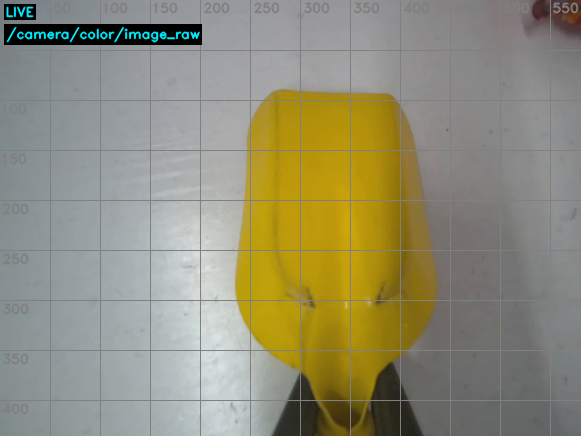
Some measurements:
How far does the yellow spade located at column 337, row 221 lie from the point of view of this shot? 7.4 centimeters
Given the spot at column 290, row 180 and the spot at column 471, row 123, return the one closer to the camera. The spot at column 290, row 180
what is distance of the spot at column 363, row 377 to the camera 6.2 centimeters
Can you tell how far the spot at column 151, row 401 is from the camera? 10.2 centimeters
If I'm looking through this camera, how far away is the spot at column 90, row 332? 10.7 centimeters
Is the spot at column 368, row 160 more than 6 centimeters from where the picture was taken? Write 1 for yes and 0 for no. 1
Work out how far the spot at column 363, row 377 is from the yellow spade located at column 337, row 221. 3.8 centimeters
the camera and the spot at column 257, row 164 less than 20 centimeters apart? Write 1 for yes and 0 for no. 1
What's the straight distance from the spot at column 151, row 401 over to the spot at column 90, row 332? 3.3 centimeters
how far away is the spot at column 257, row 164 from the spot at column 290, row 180 1.6 centimeters
